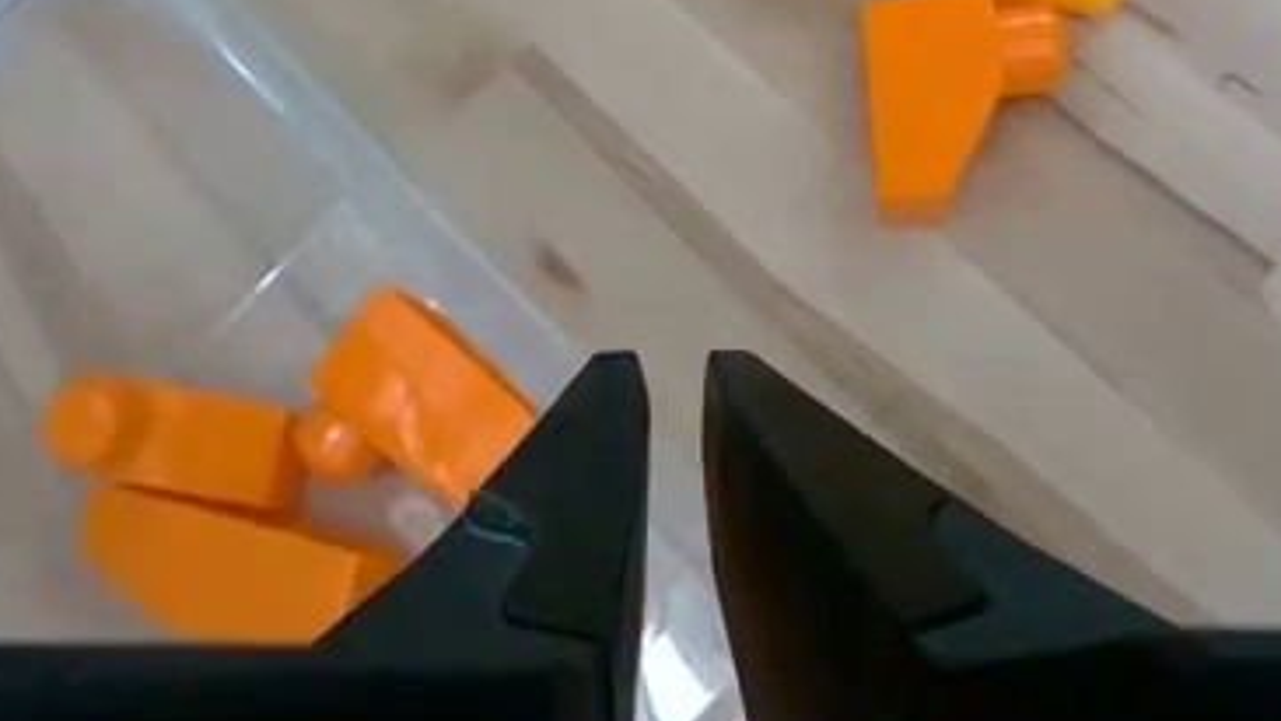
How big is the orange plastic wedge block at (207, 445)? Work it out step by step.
Real size ≈ 7.5 cm
Edge pixels: (47, 413), (297, 463)
Apparent size = sqrt((297 - 47)^2 + (463 - 413)^2) = 255 px
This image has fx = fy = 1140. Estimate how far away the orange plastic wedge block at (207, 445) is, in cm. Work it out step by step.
Depth = focal length * real size / apparent size = 1140 * 7.5 / 255 = 33.5 cm
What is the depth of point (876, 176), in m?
0.355
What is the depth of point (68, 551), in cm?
38.9
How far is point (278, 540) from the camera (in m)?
0.333
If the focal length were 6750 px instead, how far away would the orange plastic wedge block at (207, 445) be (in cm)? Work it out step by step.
Depth = focal length * real size / apparent size = 6750 * 7.5 / 255 = 198.5 cm
